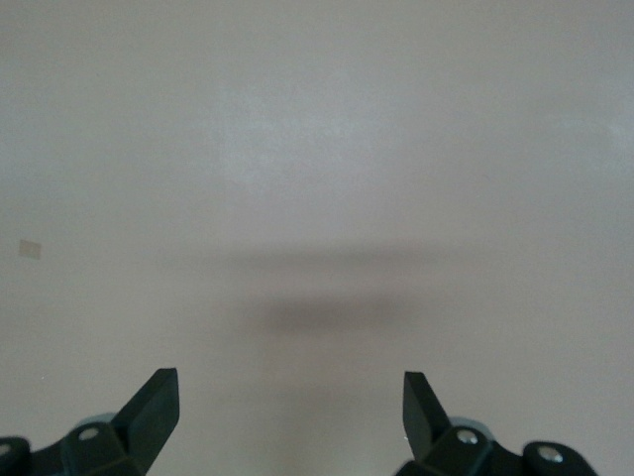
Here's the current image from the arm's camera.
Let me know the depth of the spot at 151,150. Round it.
Maybe 52 cm.
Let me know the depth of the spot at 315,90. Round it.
Maybe 52 cm.
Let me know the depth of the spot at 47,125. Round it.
Maybe 52 cm.
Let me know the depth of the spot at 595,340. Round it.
Maybe 58 cm.
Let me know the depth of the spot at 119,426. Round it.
Maybe 11 cm.
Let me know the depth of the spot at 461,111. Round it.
Maybe 53 cm.
